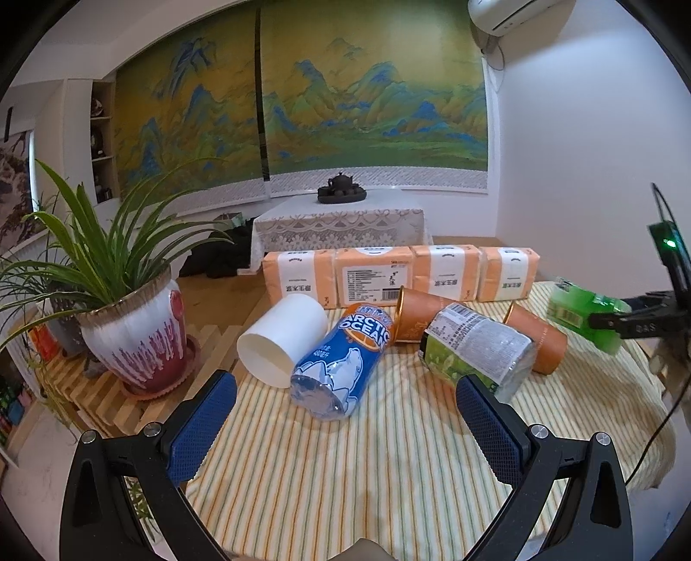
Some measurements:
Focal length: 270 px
Question: Counting objects from the left edge of the photo, would the blue Arctic Ocean cup @ (341, 362) be counted before the potted plant?
Answer: No

Question: Would turning the camera to the left make the potted plant drift toward the edge of the frame?
Answer: No

